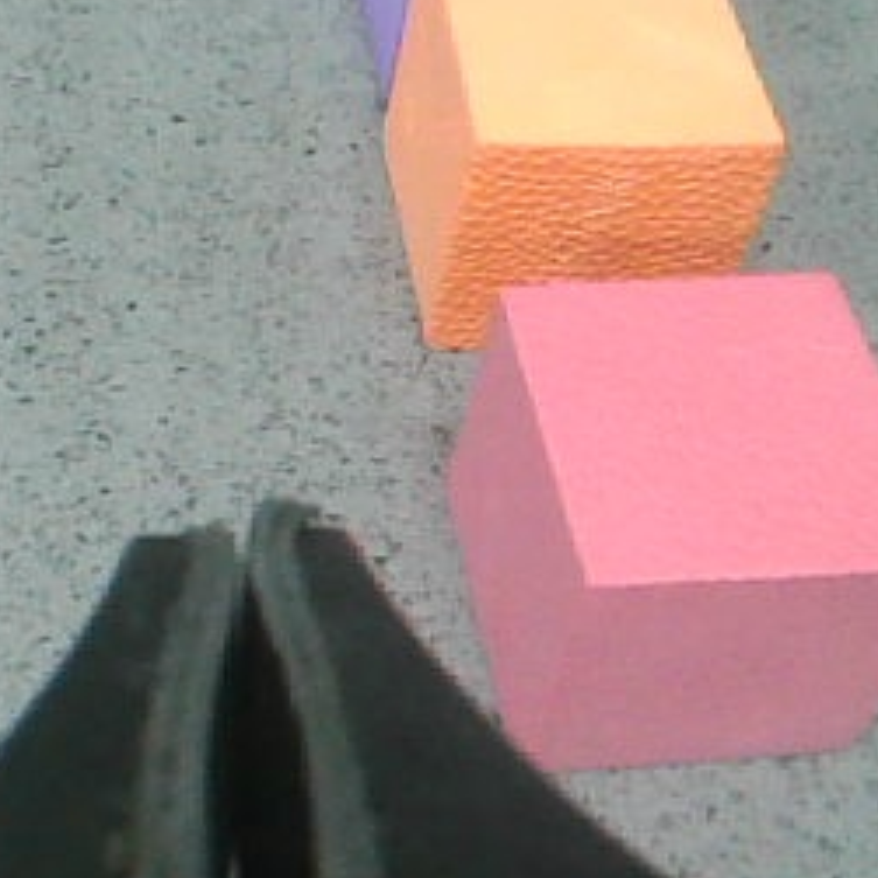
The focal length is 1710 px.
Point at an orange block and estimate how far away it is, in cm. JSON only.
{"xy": [589, 131], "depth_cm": 31.5}
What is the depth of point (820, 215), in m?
0.389
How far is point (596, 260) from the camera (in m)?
0.337
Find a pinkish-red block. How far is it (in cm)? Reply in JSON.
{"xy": [711, 547], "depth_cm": 25.2}
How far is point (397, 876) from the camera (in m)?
0.074
